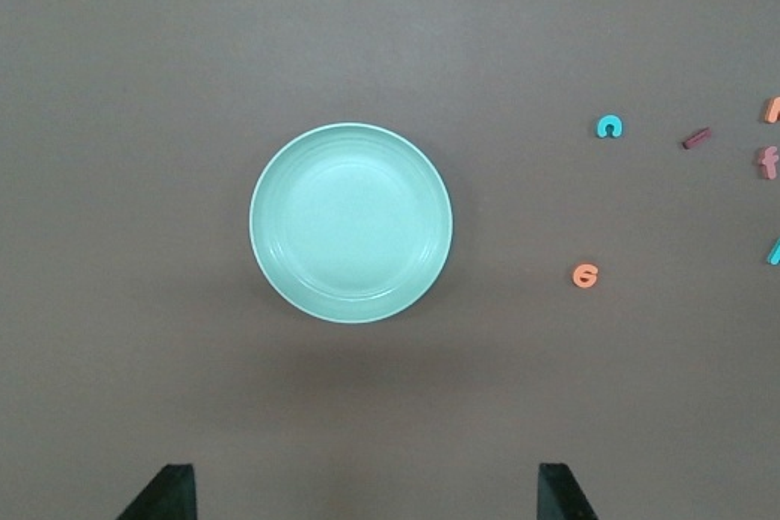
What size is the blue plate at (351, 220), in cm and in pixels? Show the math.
Actual span: about 19.6 cm
Edges: (250, 222), (452, 222)
Span in the image = 452 - 250 = 202 px
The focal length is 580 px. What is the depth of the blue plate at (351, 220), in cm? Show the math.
Distance from the camera = focal length * actual span / span in the image = 580 * 19.6 / 202 = 56.3 cm
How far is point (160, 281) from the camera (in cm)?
59.4
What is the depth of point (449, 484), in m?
0.656
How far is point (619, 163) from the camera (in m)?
0.587
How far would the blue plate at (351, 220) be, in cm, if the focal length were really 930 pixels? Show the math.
Distance from the camera = focal length * actual span / span in the image = 930 * 19.6 / 202 = 90.2 cm
